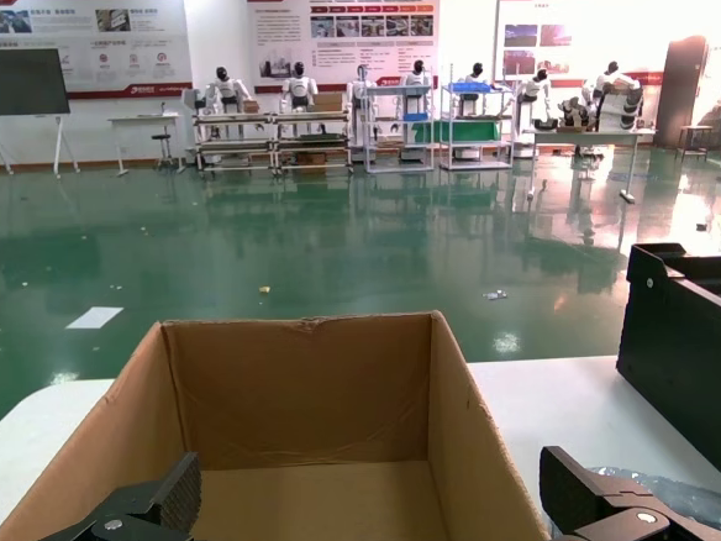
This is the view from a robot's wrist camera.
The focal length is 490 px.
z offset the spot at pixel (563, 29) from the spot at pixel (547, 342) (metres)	3.8
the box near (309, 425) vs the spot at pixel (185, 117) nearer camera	box near (309, 425)
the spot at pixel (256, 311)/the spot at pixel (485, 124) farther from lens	spot at pixel (485, 124)
